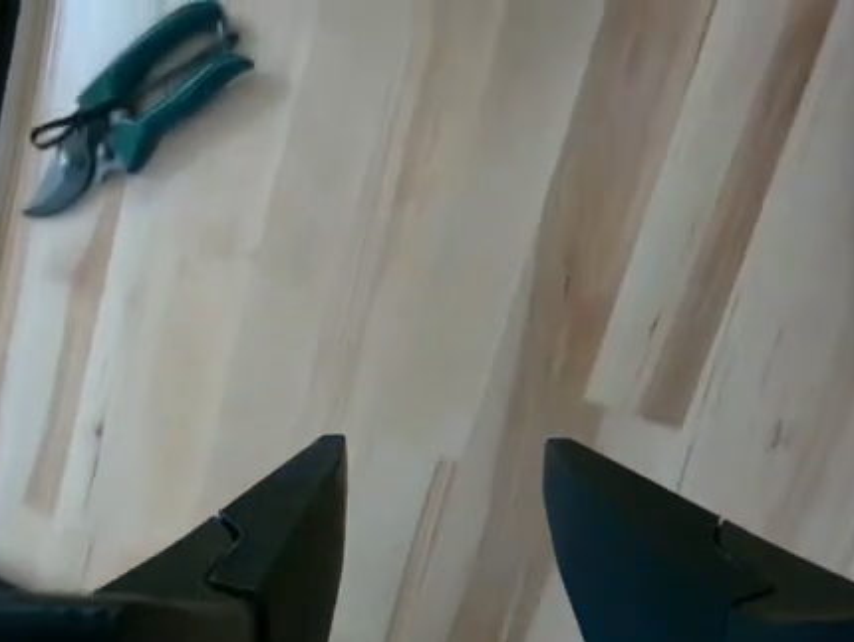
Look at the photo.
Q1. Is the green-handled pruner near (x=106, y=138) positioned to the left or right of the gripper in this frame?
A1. The green-handled pruner near (x=106, y=138)? left.

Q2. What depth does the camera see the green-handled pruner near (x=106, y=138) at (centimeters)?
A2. Looks like 35.2 centimetres.

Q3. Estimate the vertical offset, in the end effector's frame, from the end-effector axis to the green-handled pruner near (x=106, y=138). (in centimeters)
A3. 5.2 centimetres up.

